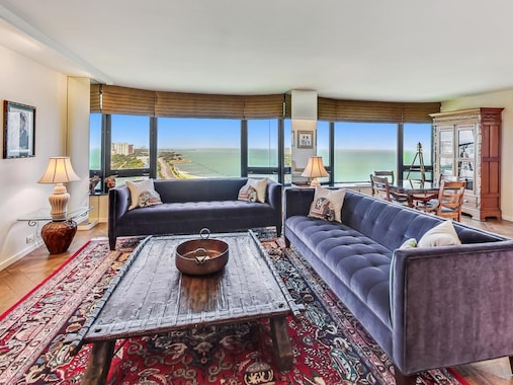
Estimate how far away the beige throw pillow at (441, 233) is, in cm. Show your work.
Edges: (417, 245), (460, 241)
True span ~ 25.8 cm
Span in the image = sqrt((460 - 417)**2 + (245 - 241)**2) = 43 px
Focal length ~ 300 px
Depth = focal length * true span / span in the image = 300 * 25.8 / 43 = 180.0 cm
